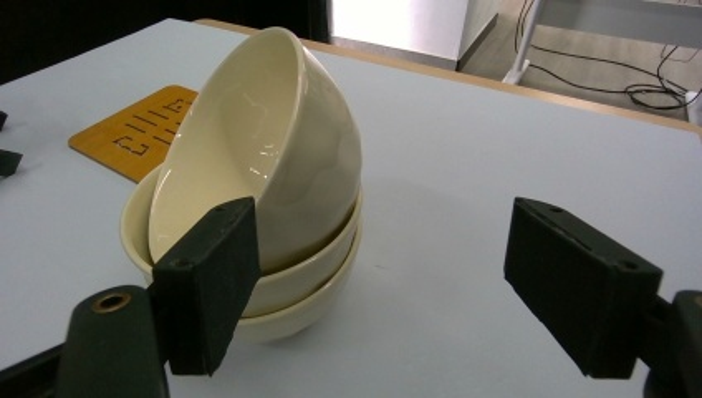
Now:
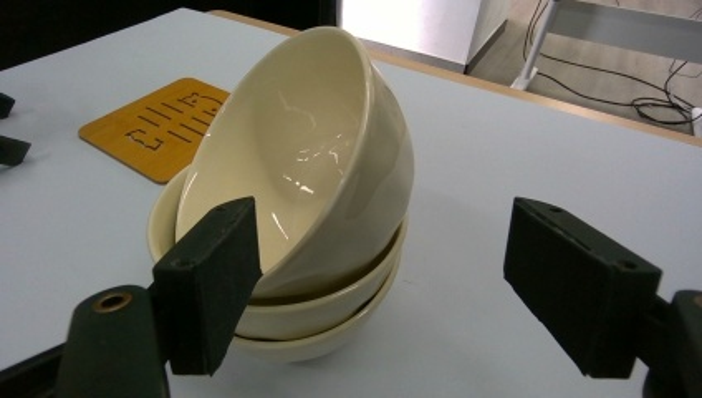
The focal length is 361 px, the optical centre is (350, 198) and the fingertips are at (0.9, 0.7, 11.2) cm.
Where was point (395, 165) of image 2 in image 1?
[337, 152]
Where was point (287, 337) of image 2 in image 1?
[250, 314]
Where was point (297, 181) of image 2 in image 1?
[265, 175]
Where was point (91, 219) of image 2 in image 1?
[81, 223]
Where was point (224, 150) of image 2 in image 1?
[195, 148]
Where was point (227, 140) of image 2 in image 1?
[198, 138]
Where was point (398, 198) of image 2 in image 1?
[344, 181]
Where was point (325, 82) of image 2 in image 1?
[282, 80]
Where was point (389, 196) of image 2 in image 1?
[334, 180]
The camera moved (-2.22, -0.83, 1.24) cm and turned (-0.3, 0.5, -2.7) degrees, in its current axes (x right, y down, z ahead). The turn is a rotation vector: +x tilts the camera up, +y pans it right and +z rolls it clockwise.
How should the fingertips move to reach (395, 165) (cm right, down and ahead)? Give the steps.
Match in image 1: (337, 152)
Lens distortion: small
Without the rotation = (337, 152) rotated by (0.3, -0.5, 2.7) degrees = (336, 149)
Shift in x = 336 - 395 = -59 px
Pixels from centre = 336 - 350 = -14 px
Depth = (focal length * move right - pixels from centre * move ahead) / shift = (361 * (-2.22) - (-14) * 1.24) / (-59) = (-801.42 - (-17.36)) / (-59) = -784.06 / (-59) = 13.3 cm
Right of the camera = (x - centre x) * depth / focal length = (395 - 350) * 13.3 / 361 = 1.7 cm
Down from the camera = (y - centre y) * depth / focal length = (165 - 198) * 13.3 / 361 = -1.2 cm
Offset = (right, down, depth) - fingertips = (1.7, -1.2, 13.3) - (0.9, 0.7, 11.2) = (0.8, -1.9, 2.1) cm
If I closed now, would that point be between the fingertips? no
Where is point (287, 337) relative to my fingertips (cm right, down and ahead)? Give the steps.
Match in image 1: (250, 314)
Lens distortion: small
Without the rotation = (250, 314) rotated by (0.3, -0.5, 2.7) degrees = (241, 307)
Shift in x = 241 - 287 = -46 px
Pixels from centre = 241 - 350 = -109 px
Depth = (focal length * move right - pixels from centre * move ahead) / shift = (361 * (-2.22) - (-109) * 1.24) / (-46) = (-801.42 - (-135.16)) / (-46) = -666.26 / (-46) = 14.5 cm
Right of the camera = (x - centre x) * depth / focal length = (287 - 350) * 14.5 / 361 = -2.5 cm
Down from the camera = (y - centre y) * depth / focal length = (337 - 198) * 14.5 / 361 = 5.6 cm
Offset = (right, down, depth) - fingertips = (-2.5, 5.6, 14.5) - (0.9, 0.7, 11.2) = (-3.4, 4.9, 3.3) cm
If I closed now, would that point be between the fingertips? no
